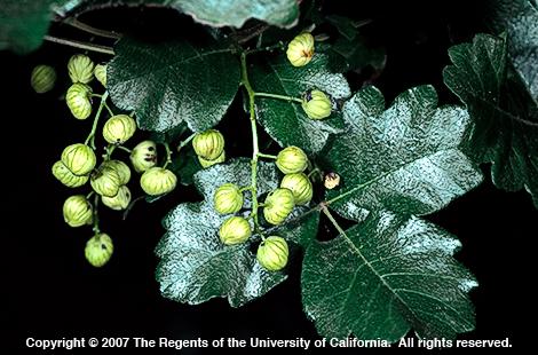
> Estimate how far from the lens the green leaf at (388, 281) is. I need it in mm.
210 millimeters or so.
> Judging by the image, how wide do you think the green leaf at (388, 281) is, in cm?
Just about 2.7 centimeters.
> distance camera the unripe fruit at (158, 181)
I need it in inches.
Maybe 8.4 inches.
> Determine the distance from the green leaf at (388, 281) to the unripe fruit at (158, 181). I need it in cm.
Roughly 4.0 centimeters in a straight line.
